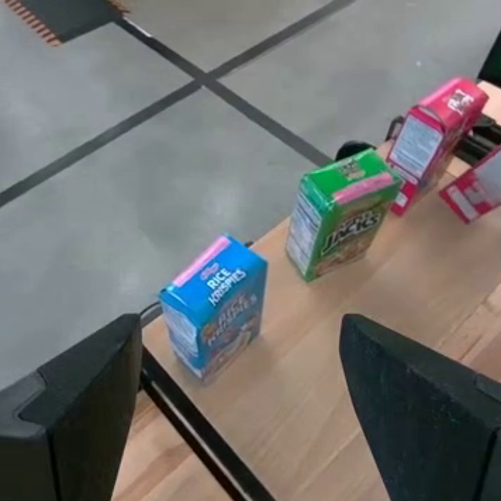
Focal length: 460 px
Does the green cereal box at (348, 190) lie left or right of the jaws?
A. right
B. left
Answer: A. right
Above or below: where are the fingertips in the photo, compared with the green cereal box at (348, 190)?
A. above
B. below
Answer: B. below
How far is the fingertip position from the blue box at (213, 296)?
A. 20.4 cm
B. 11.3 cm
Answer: A. 20.4 cm
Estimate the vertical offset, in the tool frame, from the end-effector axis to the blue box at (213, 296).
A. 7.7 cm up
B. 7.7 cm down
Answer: B. 7.7 cm down
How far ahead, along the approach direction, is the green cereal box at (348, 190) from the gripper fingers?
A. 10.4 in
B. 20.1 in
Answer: A. 10.4 in
